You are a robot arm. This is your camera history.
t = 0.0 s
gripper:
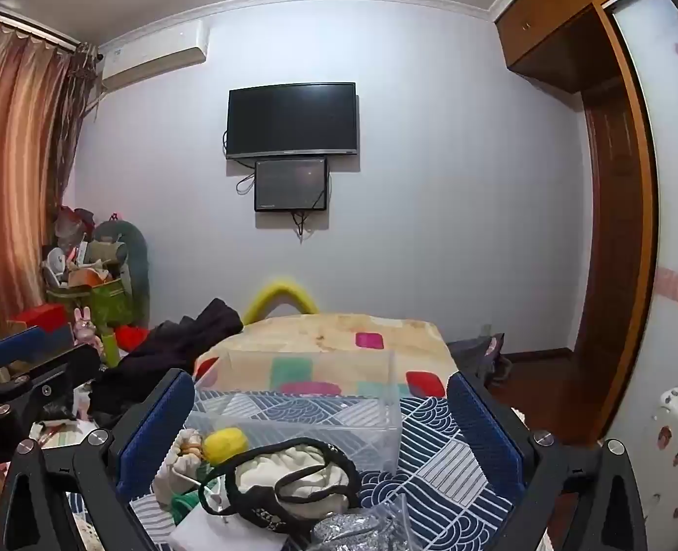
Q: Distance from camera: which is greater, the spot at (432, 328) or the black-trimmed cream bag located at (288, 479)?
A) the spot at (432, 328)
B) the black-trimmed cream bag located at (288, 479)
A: A) the spot at (432, 328)
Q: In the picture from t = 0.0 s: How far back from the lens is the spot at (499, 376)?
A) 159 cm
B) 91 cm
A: A) 159 cm
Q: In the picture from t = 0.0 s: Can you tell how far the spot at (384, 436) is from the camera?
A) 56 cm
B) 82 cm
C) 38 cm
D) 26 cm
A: D) 26 cm
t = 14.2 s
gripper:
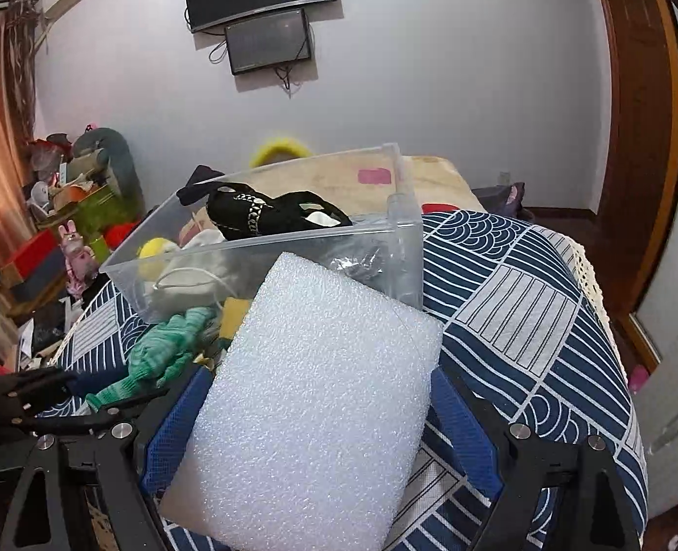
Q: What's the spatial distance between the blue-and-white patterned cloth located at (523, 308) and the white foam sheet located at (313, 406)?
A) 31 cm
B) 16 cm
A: B) 16 cm
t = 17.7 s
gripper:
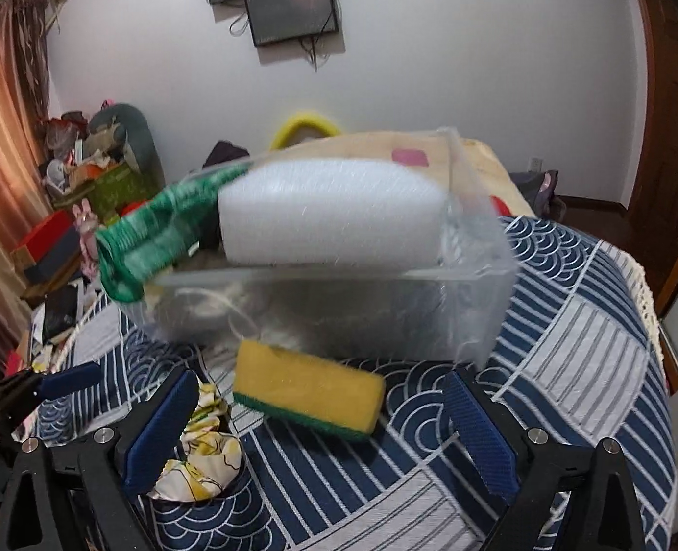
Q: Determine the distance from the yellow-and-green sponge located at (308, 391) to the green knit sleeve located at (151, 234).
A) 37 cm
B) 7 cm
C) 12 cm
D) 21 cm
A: C) 12 cm
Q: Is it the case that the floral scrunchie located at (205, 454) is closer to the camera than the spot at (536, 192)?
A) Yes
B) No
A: A) Yes
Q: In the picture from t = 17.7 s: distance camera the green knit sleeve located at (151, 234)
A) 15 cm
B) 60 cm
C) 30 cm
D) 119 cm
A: A) 15 cm
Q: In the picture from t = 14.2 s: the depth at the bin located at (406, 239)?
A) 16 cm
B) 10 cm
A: A) 16 cm
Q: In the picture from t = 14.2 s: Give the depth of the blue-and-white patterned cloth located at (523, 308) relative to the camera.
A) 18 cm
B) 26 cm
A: A) 18 cm
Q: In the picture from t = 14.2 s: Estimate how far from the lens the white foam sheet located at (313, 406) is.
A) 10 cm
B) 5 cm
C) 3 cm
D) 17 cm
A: A) 10 cm
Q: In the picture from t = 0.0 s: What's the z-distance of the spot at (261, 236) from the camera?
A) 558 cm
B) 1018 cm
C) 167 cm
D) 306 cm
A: C) 167 cm
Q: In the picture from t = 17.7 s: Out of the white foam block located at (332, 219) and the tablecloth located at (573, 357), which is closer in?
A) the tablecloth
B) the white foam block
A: B) the white foam block
